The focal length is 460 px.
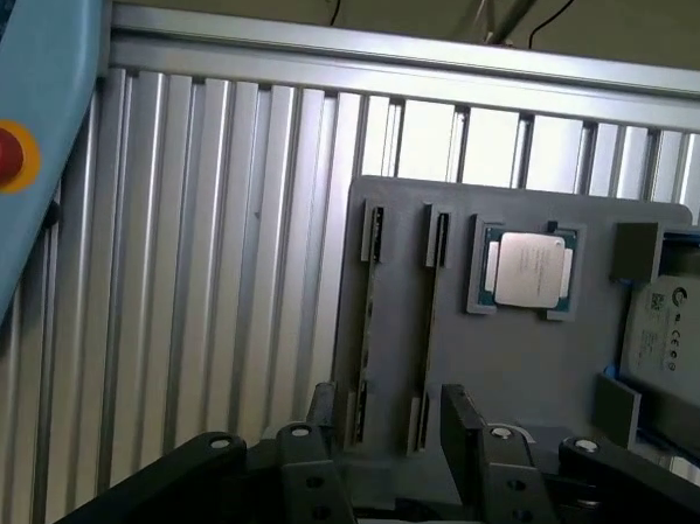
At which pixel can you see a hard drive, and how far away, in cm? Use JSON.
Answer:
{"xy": [680, 340], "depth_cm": 22.9}

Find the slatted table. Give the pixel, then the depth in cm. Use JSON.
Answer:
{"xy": [212, 271], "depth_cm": 28.5}

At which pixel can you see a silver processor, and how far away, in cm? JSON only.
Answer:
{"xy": [527, 269], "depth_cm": 26.3}

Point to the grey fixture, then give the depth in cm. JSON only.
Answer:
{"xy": [527, 364], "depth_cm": 28.1}

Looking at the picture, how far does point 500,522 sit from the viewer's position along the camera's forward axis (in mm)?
72

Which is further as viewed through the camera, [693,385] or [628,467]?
[693,385]

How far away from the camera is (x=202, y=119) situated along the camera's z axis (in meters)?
0.281

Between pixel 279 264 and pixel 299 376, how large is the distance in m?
0.071

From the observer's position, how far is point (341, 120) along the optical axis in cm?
27.8

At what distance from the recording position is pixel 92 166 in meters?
0.279

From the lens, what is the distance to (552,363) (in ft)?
0.920

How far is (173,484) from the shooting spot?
0.276 feet

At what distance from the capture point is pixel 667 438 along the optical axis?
9.17 inches

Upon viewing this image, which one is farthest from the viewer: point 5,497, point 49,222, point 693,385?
point 5,497

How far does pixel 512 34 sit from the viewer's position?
0.710 m

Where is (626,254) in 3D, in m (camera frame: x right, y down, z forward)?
(0.160, -0.004, 0.263)

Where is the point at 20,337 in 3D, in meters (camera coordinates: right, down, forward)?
(-0.206, 0.048, 0.285)

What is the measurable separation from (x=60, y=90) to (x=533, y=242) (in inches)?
10.46

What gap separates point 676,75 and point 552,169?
9.4 centimetres

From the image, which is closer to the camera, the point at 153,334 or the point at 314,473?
the point at 314,473
